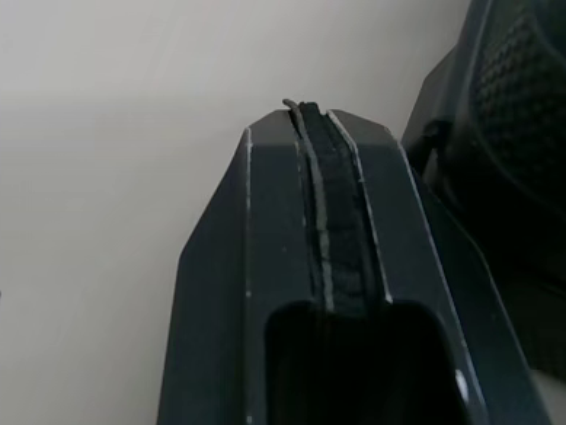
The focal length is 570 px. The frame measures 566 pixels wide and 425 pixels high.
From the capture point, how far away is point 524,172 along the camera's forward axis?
63mm

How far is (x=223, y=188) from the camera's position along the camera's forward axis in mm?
68

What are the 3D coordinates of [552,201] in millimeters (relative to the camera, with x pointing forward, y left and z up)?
(63, -30, 1)

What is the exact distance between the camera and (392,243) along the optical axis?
0.196 feet

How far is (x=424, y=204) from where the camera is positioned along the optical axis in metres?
0.065

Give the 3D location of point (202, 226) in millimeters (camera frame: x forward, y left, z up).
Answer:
(64, 9, -1)

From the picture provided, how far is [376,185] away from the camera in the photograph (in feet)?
0.211

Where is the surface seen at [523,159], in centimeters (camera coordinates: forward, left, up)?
(6.2, -2.6, 0.6)

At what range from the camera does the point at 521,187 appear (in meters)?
0.064

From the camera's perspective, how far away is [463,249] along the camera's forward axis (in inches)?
2.43

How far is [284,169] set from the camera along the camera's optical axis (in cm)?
6.5

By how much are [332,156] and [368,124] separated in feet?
0.036

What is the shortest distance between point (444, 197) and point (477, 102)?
0.041ft

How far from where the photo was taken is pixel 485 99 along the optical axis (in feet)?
0.209
